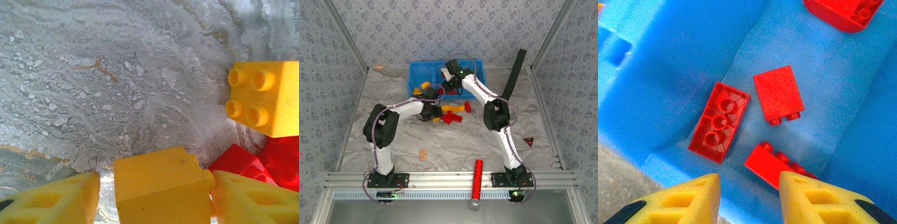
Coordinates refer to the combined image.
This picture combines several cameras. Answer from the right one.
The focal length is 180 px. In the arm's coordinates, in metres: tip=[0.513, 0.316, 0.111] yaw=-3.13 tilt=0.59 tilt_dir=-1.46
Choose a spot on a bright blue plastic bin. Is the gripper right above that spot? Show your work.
Bright blue plastic bin: pixel (668, 56)
Spot straight below the gripper: (754, 166)
Error right in the image ≈ -0.040 m
Error up in the image ≈ 0.064 m
Image right, in the arm's axes = (cos(yaw), sin(yaw)) = (cos(-3.13), sin(-3.13)) = (-1.000, -0.012)
Image up, in the arm's axes = (-sin(yaw), cos(yaw)) = (0.012, -1.000)
Move = error right × image right + error up × image up = -0.040 × (-1.000, -0.012) + 0.064 × (0.012, -1.000) = (0.041, -0.064) m
Target = tip + move = (0.513, 0.316) + (0.041, -0.064) = (0.554, 0.252) m
Distance to move = √(0.041² + (-0.064)²) = 0.076 m
Lined up (within 0.02 m)? 0.076 ≥ 0.02, so no
